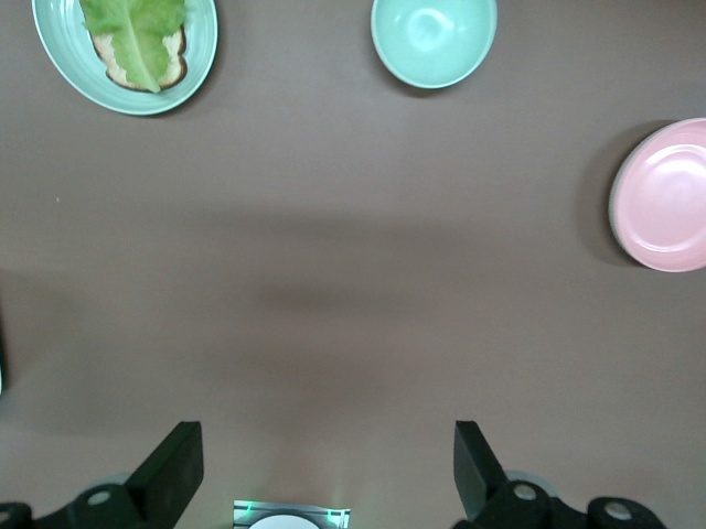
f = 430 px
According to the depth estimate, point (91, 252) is 23in from the camera.
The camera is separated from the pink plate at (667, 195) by 22in.
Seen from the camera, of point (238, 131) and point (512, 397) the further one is point (512, 397).
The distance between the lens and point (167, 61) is 19in.
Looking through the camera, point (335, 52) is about 20in away.
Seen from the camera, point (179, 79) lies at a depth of 20in.
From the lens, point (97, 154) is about 21in away.
